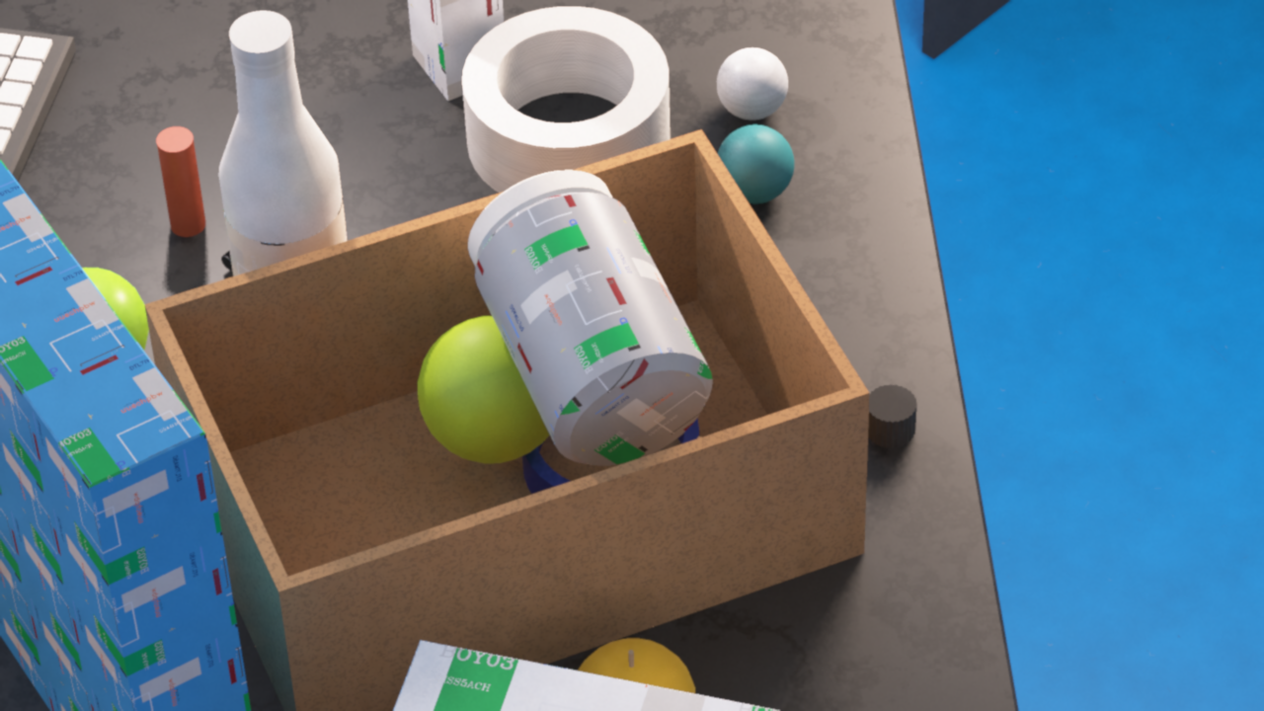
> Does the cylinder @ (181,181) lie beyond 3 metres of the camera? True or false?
False
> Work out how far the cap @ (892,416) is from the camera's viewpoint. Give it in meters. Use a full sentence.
Relative to the camera, the cap @ (892,416) sits at a depth of 1.93 metres.
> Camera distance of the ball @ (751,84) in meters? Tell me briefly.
The ball @ (751,84) appears at a camera distance of 2.08 metres.
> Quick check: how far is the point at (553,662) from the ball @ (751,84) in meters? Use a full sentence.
The ball @ (751,84) lies at a distance from the point at (553,662) of about 0.39 metres.
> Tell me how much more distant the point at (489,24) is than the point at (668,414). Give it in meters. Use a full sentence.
Relative to the camera, the point at (489,24) is deeper than the point at (668,414) by 0.29 metres.
